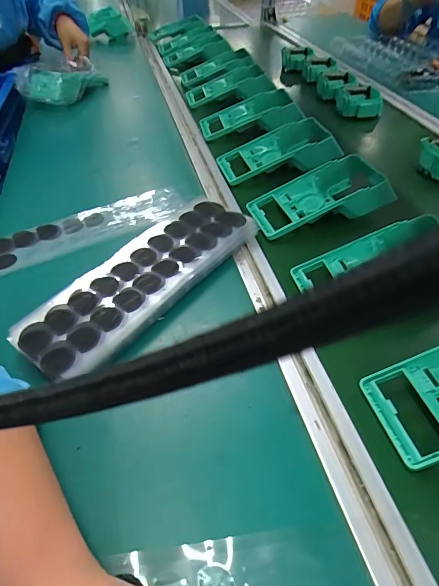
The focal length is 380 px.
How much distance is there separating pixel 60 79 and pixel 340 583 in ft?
3.15

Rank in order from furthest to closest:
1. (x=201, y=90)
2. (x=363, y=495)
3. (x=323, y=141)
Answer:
1. (x=201, y=90)
2. (x=323, y=141)
3. (x=363, y=495)

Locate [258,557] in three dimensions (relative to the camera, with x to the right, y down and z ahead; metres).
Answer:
(0.026, 0.172, 0.248)

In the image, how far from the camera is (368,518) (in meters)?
0.26

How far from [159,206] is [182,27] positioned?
0.85 meters

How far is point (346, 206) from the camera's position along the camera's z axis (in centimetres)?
48.6

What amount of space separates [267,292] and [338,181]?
23.3cm

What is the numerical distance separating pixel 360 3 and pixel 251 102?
2212 millimetres

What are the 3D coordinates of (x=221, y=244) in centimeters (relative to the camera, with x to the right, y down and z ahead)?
(0.3, -5.7, 44.5)

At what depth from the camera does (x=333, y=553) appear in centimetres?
24.8

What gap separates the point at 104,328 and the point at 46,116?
2.307 feet

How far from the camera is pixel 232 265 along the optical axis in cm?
45.3

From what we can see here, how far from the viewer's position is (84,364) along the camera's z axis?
338 mm

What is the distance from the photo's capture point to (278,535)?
0.842ft

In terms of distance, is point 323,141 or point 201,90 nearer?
point 323,141

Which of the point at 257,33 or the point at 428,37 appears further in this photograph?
the point at 257,33

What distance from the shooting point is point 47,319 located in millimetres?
369

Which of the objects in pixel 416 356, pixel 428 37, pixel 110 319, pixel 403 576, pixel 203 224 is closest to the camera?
pixel 403 576

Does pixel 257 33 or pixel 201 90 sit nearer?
pixel 201 90

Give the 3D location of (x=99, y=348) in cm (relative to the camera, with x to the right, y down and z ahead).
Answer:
(-10.9, 5.1, 34.4)

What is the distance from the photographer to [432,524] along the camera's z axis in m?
0.26

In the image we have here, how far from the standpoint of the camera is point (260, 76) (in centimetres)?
75.6

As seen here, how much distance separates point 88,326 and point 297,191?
1.088 ft
